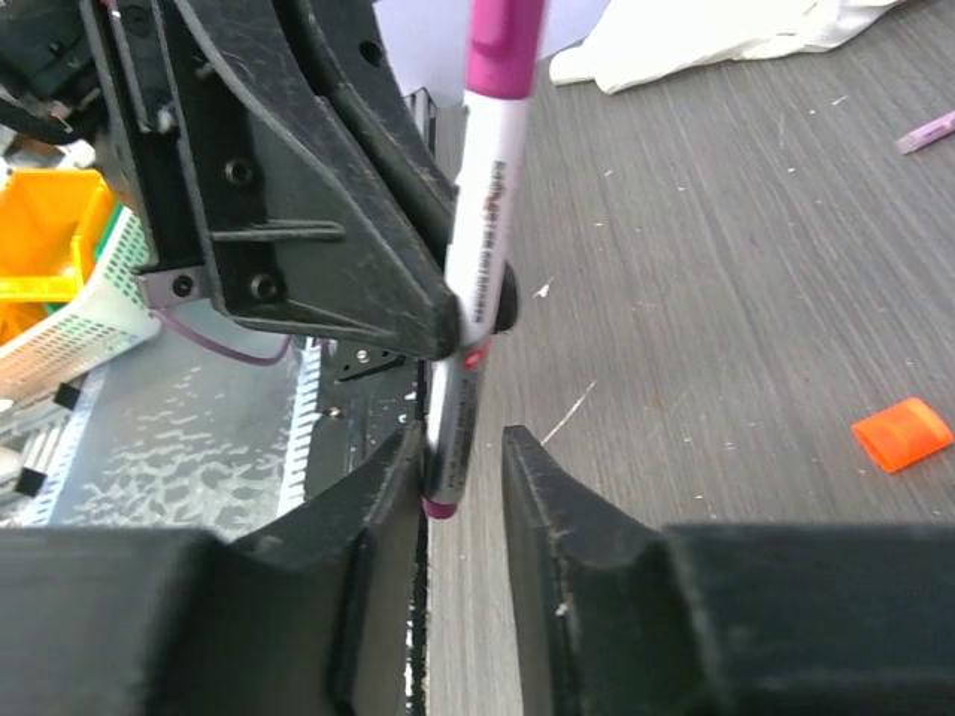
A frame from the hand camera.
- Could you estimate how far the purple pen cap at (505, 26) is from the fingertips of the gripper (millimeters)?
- Approx. 94 mm
